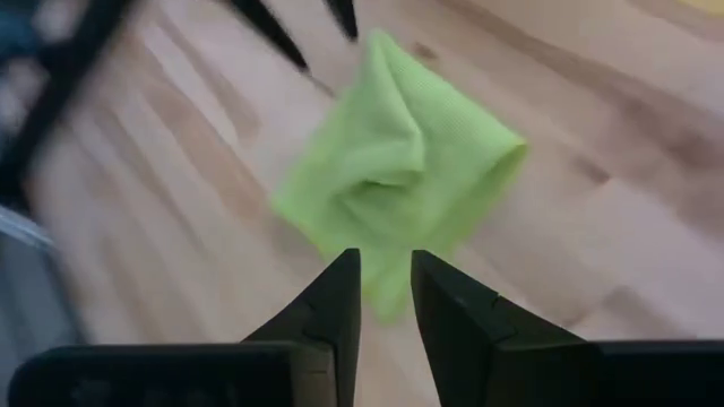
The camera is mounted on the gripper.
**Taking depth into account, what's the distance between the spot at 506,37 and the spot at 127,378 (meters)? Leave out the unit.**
0.283

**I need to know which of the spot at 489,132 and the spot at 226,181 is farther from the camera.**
spot at 226,181

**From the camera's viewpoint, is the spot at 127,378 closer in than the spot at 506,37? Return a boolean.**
True

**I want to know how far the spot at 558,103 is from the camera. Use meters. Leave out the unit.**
0.235

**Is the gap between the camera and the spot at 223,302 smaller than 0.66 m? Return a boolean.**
True

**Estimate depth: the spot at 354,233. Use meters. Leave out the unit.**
0.283

